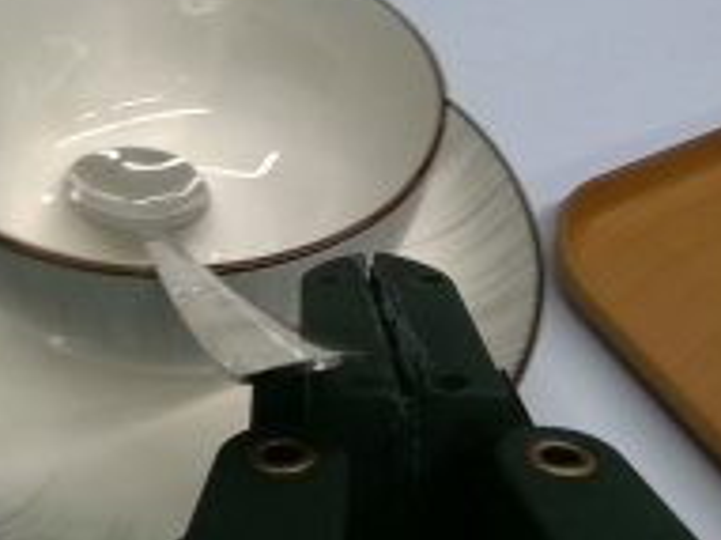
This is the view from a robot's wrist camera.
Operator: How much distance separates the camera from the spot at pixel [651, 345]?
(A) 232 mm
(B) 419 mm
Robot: A
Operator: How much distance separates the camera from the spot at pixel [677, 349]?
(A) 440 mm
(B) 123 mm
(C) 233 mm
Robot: C
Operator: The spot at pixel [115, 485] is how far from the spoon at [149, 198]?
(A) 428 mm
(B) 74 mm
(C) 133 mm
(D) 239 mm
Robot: B
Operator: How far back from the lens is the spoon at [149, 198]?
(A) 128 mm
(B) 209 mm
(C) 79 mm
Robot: B
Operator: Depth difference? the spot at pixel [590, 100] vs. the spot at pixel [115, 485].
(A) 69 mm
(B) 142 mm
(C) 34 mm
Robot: B
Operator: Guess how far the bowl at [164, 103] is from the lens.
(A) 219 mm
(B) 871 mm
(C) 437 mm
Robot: A
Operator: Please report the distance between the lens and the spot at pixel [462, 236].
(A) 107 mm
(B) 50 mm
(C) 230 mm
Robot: C
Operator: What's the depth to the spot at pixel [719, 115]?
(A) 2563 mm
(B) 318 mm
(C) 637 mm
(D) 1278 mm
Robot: B
